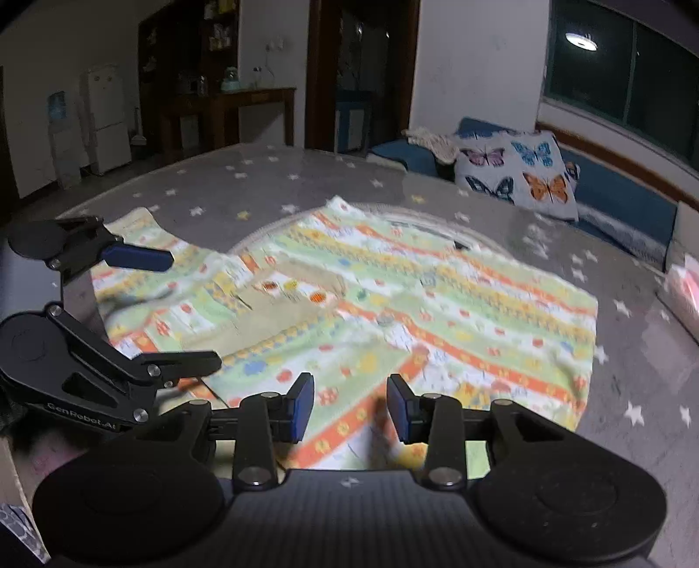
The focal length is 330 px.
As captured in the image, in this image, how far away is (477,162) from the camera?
133.2cm

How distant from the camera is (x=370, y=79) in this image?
332.0 centimetres

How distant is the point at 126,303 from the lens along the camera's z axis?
24.0cm

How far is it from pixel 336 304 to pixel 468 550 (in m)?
0.232

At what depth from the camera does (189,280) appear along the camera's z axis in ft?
0.866

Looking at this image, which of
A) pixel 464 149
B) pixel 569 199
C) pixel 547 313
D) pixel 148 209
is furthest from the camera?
pixel 464 149

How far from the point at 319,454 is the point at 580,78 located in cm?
277.1

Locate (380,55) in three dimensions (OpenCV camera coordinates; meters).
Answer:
(0.387, -2.992, 3.101)

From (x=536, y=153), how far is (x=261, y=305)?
157.1 centimetres

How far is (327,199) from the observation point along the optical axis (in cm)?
44.1

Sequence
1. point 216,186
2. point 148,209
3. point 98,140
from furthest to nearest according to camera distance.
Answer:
1. point 98,140
2. point 216,186
3. point 148,209

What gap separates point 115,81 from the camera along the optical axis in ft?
8.197

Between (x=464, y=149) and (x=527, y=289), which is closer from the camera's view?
(x=527, y=289)

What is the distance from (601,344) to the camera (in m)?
0.238

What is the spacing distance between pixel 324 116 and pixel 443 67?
1110mm

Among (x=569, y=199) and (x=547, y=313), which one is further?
(x=569, y=199)

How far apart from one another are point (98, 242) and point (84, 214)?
0.396m

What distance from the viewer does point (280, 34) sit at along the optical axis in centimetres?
190.2

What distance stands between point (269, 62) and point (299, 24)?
1.428 feet

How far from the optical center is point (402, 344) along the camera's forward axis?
23.3 cm

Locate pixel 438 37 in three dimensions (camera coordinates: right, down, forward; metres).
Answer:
(0.543, -1.604, 1.429)

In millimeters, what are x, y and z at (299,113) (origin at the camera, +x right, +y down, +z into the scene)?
(-389, -1492, 2246)

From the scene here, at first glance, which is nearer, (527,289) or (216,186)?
(527,289)
